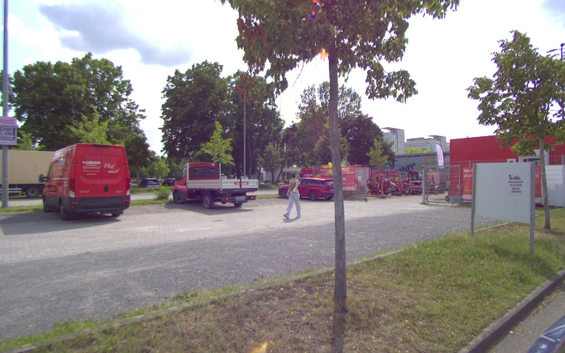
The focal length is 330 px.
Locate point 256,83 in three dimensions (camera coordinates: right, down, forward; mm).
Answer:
(-234, -811, 2997)

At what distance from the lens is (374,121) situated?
172 feet

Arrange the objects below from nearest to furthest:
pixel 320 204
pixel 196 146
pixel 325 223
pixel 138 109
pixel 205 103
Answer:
1. pixel 325 223
2. pixel 320 204
3. pixel 205 103
4. pixel 196 146
5. pixel 138 109

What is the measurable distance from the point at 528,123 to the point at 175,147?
63.3 metres

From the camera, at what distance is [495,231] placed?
7.76m

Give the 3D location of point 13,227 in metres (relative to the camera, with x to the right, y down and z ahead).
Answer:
(-8.28, 1.51, 10.32)

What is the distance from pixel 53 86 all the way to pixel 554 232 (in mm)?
58314

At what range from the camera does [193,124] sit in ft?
184

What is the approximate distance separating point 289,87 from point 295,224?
7.36 metres

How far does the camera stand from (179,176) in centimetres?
1865

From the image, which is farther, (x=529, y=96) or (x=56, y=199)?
(x=56, y=199)

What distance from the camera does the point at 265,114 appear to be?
57.9m

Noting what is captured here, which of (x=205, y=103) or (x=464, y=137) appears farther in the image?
(x=205, y=103)

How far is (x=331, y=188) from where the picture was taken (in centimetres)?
2136

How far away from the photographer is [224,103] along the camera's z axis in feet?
189

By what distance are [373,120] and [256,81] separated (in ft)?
171

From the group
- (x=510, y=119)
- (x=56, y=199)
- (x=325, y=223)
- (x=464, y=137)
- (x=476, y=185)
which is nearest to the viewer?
(x=476, y=185)

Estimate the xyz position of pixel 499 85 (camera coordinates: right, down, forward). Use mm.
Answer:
(5768, -2327, 8809)

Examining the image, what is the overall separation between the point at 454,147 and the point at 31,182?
3084 cm

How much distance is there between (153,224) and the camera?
11.2 m

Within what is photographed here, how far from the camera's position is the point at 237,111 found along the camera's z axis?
6601 cm

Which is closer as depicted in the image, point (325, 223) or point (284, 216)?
point (325, 223)

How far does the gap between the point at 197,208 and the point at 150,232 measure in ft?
22.4
